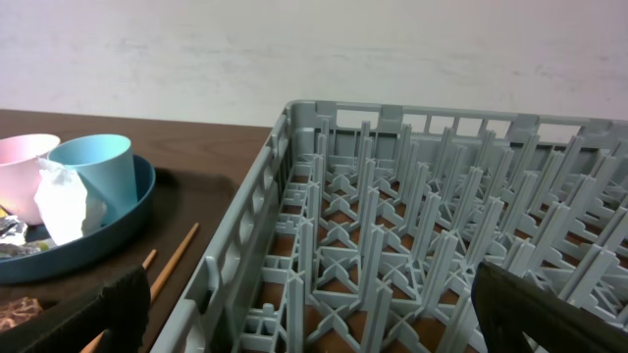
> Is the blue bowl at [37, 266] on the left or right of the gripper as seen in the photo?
left
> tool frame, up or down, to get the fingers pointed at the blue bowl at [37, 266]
down
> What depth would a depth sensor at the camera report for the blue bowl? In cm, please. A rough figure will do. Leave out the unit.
26
